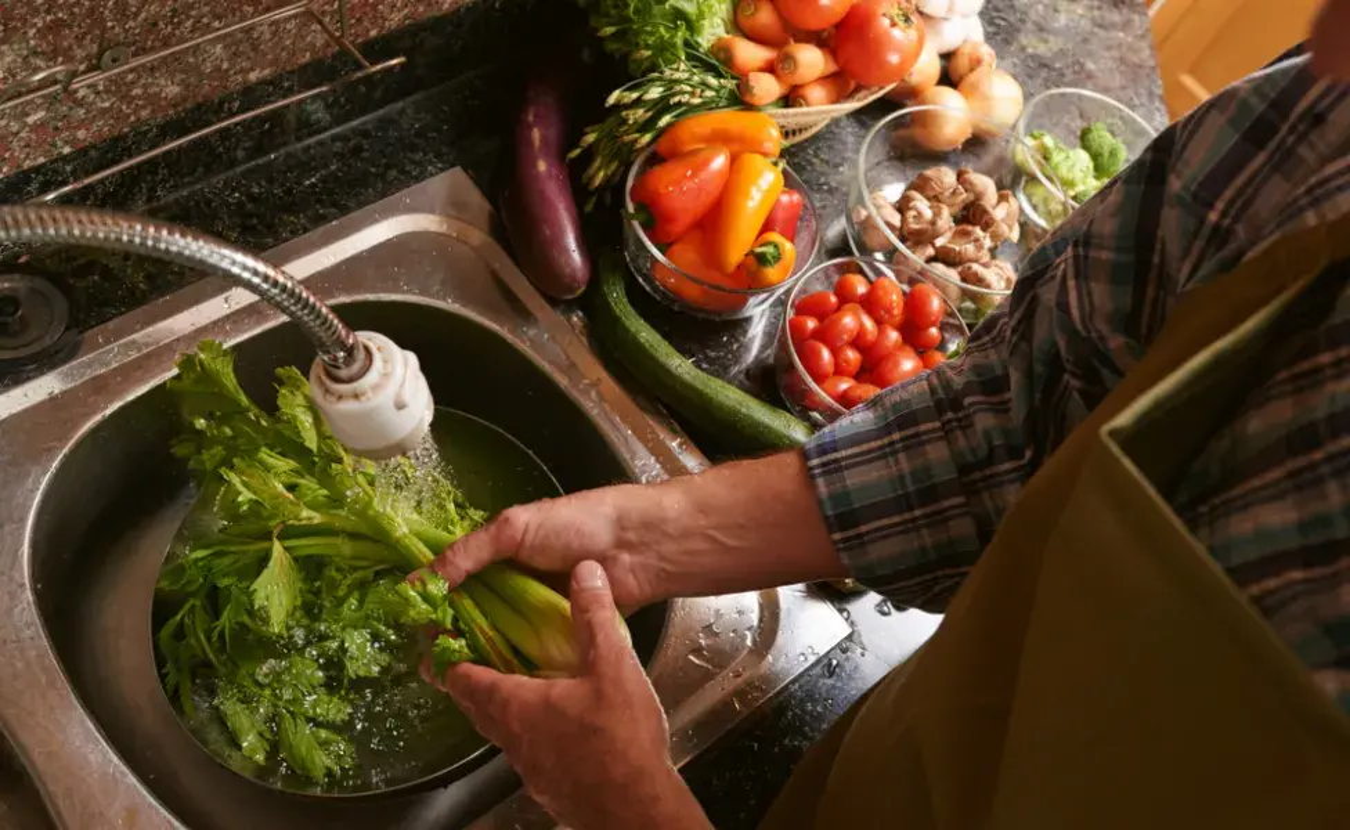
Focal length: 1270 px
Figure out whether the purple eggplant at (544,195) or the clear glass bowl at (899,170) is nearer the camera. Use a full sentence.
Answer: In the comparison between the clear glass bowl at (899,170) and the purple eggplant at (544,195), the closer to the camera is the purple eggplant.
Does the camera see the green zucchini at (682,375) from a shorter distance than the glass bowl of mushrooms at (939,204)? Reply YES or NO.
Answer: YES
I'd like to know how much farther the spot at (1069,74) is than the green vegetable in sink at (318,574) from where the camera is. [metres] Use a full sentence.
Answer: The spot at (1069,74) is farther from the camera than the green vegetable in sink at (318,574) by 0.439 metres.
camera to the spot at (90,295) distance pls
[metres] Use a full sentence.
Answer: From the lens, the spot at (90,295) is about 0.884 metres away.
